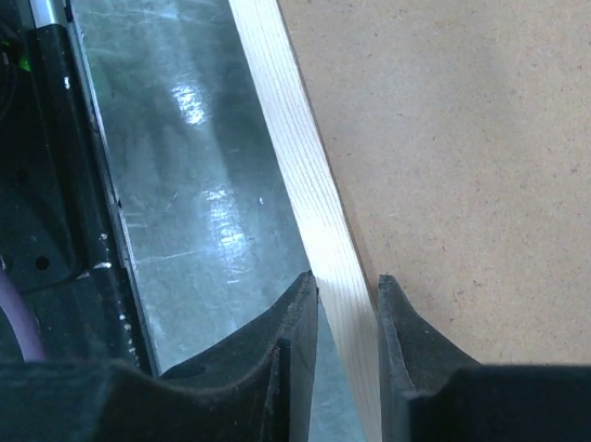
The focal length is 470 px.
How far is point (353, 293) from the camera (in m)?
0.12
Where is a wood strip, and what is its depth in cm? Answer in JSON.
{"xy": [286, 111], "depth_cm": 14.3}
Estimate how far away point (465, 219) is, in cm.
16.6
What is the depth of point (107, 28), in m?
0.22
